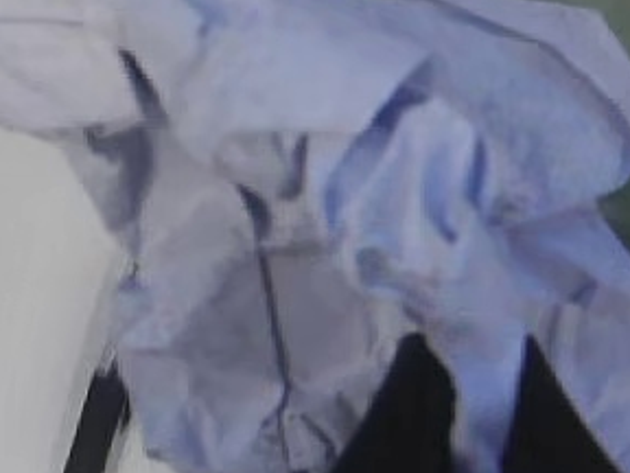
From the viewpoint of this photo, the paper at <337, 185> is 0.11 m away.
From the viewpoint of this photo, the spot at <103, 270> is 0.33 m away.
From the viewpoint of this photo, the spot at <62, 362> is 0.33 m away.
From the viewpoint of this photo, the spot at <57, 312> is 0.33 m away.
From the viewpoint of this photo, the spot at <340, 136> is 0.10 m away.
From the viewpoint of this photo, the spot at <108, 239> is 0.33 m away.
